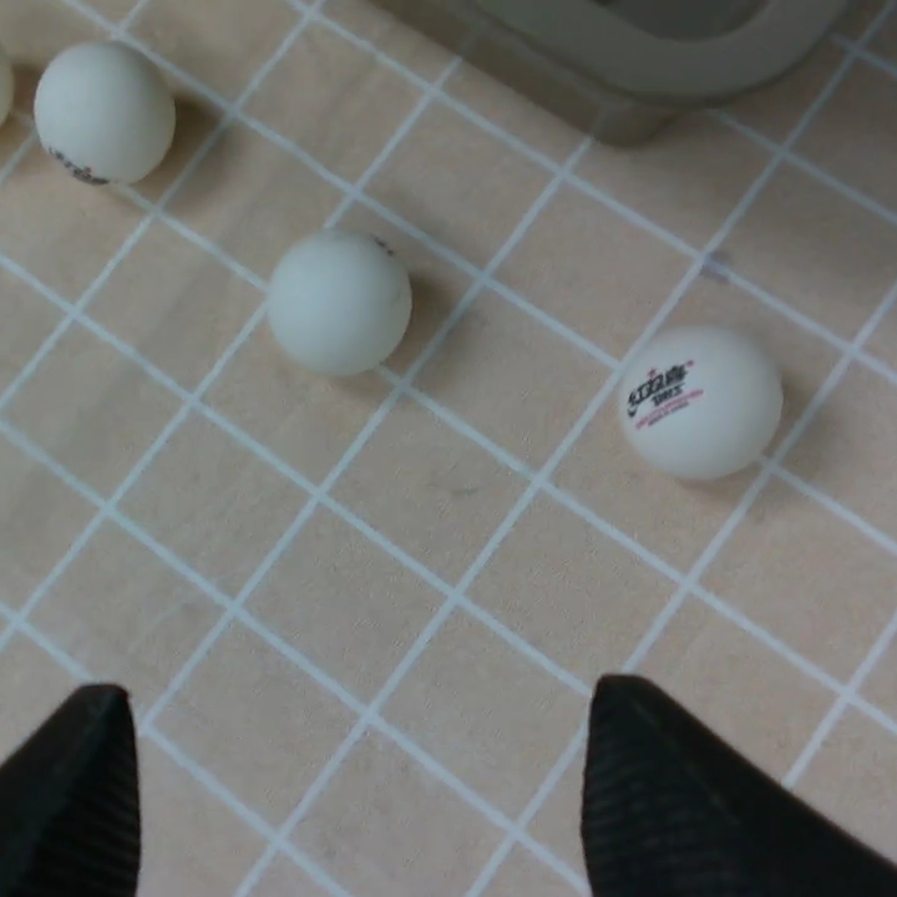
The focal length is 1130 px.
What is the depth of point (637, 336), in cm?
32.4
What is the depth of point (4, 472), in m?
0.336
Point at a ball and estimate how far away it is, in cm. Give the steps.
Pixel: (704, 394)
Edges: (632, 367), (772, 437)
Span in the image = √((772 - 632)² + (437 - 367)²) = 157 px
Actual span ≈ 3.9 cm
Depth = focal length × actual span / span in the image = 1130 × 3.9 / 157 = 28.1 cm
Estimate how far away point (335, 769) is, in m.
0.305
